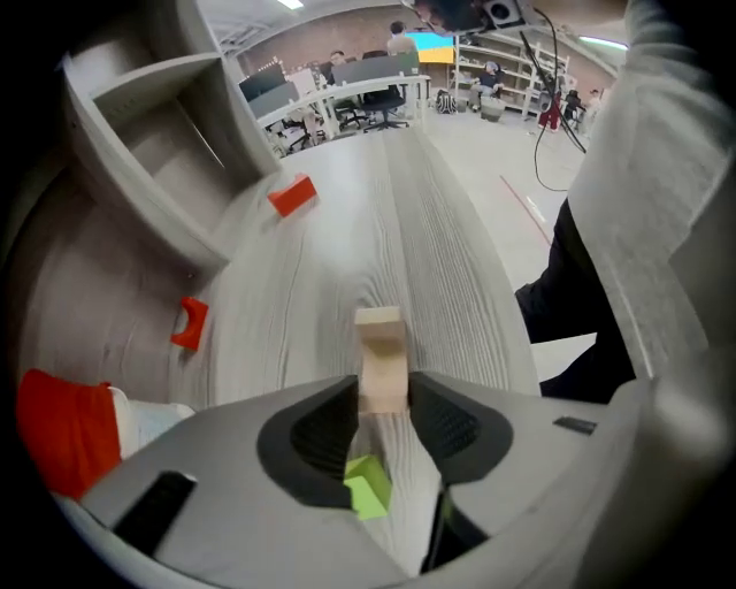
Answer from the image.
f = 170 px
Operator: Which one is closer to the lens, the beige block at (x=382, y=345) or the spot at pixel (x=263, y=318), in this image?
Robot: The nearer one is the beige block at (x=382, y=345).
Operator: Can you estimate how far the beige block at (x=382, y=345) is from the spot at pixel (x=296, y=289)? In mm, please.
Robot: Best guess: 94mm.
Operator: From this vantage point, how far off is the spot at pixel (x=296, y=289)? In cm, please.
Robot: Looks like 15.1cm.
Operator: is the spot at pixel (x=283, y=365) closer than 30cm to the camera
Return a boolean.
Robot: true
